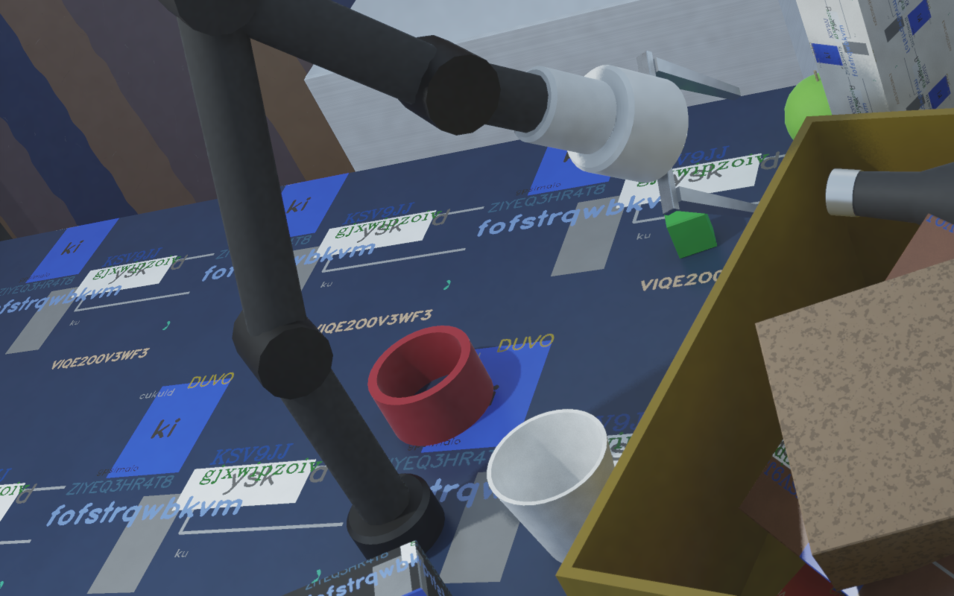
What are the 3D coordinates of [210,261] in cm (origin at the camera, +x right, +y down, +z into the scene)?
(-29.2, -4.0, 152.8)

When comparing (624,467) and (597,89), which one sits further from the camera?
(597,89)

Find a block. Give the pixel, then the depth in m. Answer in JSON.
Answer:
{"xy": [690, 232], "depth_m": 1.165}

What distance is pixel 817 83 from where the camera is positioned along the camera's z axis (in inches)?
46.26

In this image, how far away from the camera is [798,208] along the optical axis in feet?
3.07

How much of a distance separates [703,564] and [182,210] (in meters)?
0.98

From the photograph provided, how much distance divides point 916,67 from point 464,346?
40.8 centimetres

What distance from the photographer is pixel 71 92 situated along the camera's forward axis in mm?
3123

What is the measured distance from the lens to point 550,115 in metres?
0.93

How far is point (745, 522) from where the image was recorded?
34.83 inches

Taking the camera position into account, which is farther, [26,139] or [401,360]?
[26,139]

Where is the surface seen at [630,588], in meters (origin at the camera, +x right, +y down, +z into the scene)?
(0.077, 0.146, 0.699)

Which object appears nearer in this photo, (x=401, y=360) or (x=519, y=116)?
(x=519, y=116)

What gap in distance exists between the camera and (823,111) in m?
1.16

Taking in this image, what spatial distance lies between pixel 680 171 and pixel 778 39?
2.873 ft

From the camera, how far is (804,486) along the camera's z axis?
726 mm

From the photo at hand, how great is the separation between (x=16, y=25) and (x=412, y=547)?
2537mm

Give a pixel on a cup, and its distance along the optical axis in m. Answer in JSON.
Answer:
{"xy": [551, 471], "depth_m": 0.991}

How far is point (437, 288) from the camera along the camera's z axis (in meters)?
1.30
